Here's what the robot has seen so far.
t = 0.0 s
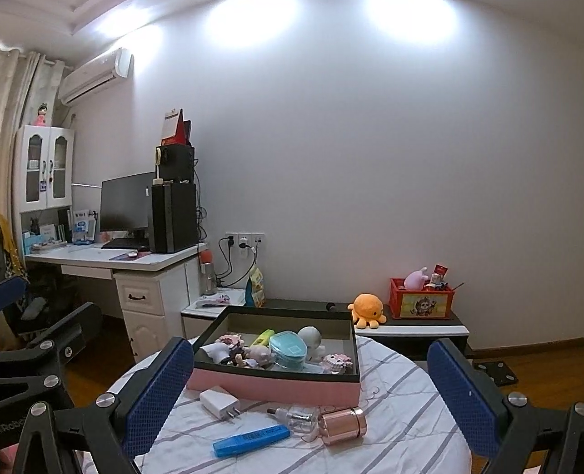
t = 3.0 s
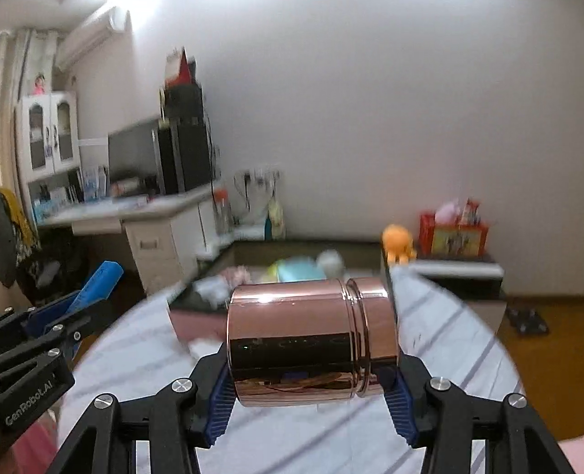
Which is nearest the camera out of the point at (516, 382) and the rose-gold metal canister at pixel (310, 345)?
the rose-gold metal canister at pixel (310, 345)
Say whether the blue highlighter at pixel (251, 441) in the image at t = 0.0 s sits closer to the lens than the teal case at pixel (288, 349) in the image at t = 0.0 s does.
yep
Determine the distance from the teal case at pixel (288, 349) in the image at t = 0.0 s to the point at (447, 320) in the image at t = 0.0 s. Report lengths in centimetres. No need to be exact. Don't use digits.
one hundred twenty centimetres
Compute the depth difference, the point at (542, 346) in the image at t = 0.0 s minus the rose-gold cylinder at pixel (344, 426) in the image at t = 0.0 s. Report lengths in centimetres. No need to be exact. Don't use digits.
one hundred five centimetres
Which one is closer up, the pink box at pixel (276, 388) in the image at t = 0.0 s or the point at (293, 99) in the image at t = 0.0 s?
the pink box at pixel (276, 388) in the image at t = 0.0 s
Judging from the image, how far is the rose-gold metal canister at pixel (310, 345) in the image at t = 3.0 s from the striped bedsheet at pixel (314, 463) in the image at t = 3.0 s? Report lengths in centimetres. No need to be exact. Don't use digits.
eighteen centimetres
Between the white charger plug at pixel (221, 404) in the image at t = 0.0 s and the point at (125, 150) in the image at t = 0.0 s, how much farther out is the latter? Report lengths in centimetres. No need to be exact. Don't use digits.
one hundred thirty-nine centimetres
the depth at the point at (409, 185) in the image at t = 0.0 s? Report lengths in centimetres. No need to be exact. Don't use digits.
one hundred forty-three centimetres
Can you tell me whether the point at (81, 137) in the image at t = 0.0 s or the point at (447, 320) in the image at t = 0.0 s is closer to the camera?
the point at (447, 320) in the image at t = 0.0 s
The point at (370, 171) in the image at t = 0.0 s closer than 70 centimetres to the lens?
nope
